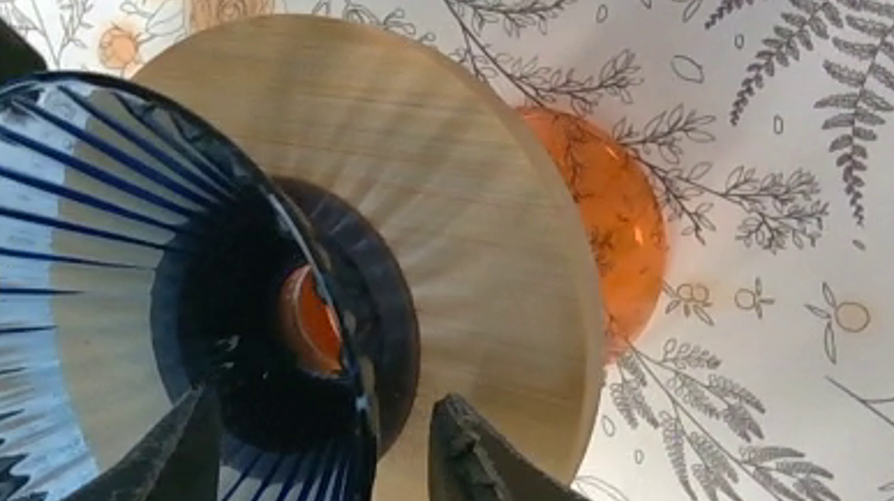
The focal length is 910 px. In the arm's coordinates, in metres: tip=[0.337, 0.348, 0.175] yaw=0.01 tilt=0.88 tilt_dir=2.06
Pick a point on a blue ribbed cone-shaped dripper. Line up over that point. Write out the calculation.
Blue ribbed cone-shaped dripper: at (142, 245)
Spot straight below the gripper: (572, 302)
Gap right in the picture: about -0.044 m
Gap up in the picture: about 0.026 m
Picture right, in the arm's axes = (cos(yaw), sin(yaw)) = (cos(0.01), sin(0.01)) = (1.000, 0.010)
Picture up, in the arm's axes = (-sin(yaw), cos(yaw)) = (-0.010, 1.000)
Move = gap right * picture right + gap up * picture up = -0.044 * (1.000, 0.010) + 0.026 * (-0.010, 1.000) = (-0.044, 0.026) m
New position = tip + move = (0.337, 0.348) + (-0.044, 0.026) = (0.293, 0.374) m
Distance to move = sqrt((-0.044)^2 + 0.026^2) = 0.051 m
Lined up to begin with (within 0.02 m)? 0.051 >= 0.02, so no
